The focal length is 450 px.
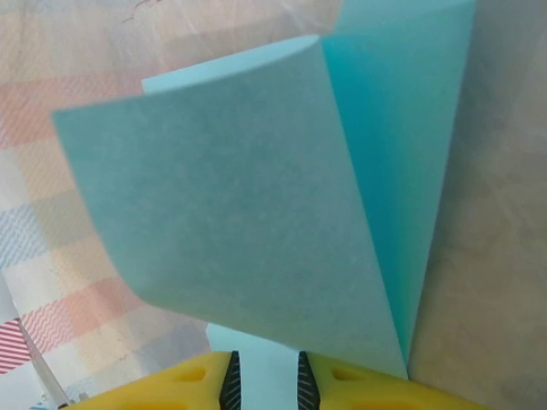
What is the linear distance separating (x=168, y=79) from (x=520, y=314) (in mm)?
81

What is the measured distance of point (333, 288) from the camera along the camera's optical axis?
0.07 metres

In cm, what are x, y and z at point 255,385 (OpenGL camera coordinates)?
(-0.4, -4.4, -10.9)

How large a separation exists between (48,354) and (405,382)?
540 millimetres

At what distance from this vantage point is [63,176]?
0.20 m

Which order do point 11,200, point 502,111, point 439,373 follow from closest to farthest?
point 502,111 < point 439,373 < point 11,200

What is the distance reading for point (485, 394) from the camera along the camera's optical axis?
6.5cm

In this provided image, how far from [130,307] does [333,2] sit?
162 mm

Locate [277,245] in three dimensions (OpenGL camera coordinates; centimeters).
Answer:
(0.1, -0.6, -6.9)

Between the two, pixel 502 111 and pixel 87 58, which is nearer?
pixel 502 111

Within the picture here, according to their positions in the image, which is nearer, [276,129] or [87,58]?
[276,129]

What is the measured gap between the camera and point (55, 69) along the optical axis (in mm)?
158

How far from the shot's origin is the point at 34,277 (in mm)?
379

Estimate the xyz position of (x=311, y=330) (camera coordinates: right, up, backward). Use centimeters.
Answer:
(0.6, -2.2, -7.7)

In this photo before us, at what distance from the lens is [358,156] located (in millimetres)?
65

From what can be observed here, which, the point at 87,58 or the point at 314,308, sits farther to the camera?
the point at 87,58

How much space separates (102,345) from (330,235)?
23.2cm

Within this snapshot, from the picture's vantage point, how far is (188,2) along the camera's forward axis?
8.7cm

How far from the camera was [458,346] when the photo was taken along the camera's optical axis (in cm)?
6.6

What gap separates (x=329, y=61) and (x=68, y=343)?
36.6cm

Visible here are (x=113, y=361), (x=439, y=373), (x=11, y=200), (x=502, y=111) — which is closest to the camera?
(x=502, y=111)

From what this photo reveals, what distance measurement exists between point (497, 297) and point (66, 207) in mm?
203

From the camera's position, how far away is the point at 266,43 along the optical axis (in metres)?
0.07
